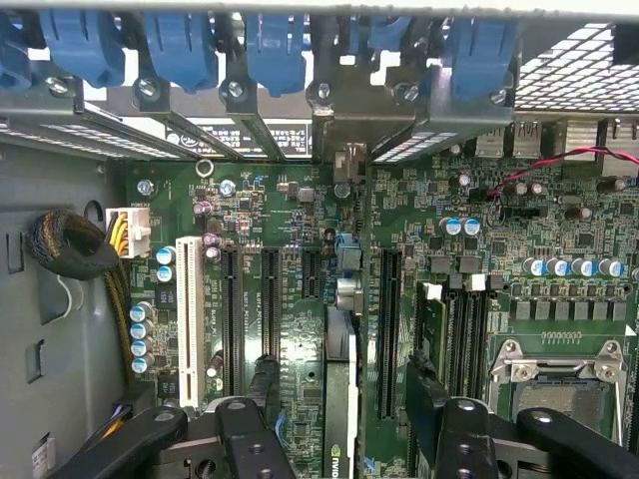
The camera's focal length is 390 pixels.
the thin black gpu card at (340, 398) depth (m) = 0.139
depth of the silver chip socket at (559, 374) (m) = 0.212
which farther the surface at (445, 120) or the surface at (620, 393) = surface at (620, 393)
the green motherboard at (300, 229) distance to camera (m) = 0.202
